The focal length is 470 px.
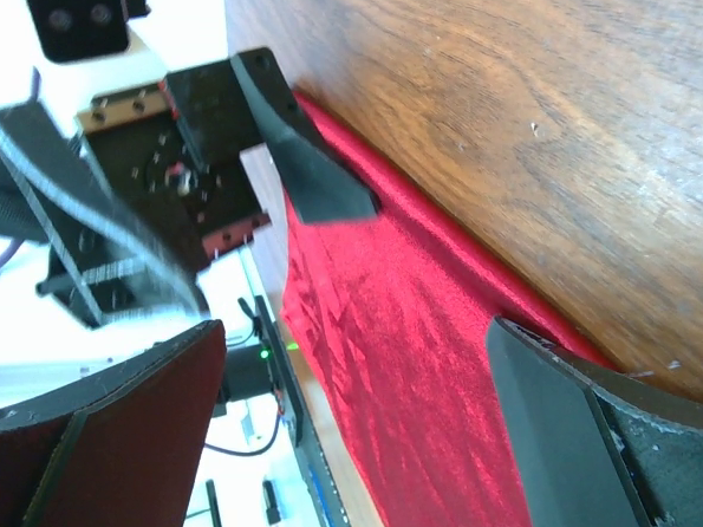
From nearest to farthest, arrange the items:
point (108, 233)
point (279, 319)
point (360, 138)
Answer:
point (108, 233), point (360, 138), point (279, 319)

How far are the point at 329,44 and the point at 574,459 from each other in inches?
9.05

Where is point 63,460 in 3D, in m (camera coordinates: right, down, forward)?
(-0.044, 0.030, 0.070)

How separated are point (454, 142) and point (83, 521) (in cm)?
14.1

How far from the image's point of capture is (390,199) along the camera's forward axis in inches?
8.07

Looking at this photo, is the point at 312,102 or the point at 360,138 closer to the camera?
the point at 360,138

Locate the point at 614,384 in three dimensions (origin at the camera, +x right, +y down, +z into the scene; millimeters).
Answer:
(53, 24, 90)

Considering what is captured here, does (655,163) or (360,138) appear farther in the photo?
(360,138)

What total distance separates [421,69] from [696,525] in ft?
0.503

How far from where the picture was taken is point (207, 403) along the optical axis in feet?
0.436

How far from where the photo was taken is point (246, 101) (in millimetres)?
263

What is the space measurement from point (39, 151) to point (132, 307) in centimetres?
7.4

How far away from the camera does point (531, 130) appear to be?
12.4 centimetres

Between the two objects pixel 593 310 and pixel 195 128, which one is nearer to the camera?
pixel 593 310

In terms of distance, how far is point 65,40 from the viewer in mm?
219

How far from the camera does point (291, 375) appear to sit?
53.4 centimetres

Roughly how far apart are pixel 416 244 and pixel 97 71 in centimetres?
18.0

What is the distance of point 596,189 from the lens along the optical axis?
0.107 meters

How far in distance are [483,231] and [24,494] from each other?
131 millimetres

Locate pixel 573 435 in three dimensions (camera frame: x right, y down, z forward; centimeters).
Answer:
(4.5, 3.5, 9.2)

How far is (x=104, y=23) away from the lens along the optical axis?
0.739ft

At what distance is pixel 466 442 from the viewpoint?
0.182 metres

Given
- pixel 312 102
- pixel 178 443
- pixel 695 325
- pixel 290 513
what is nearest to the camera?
pixel 695 325
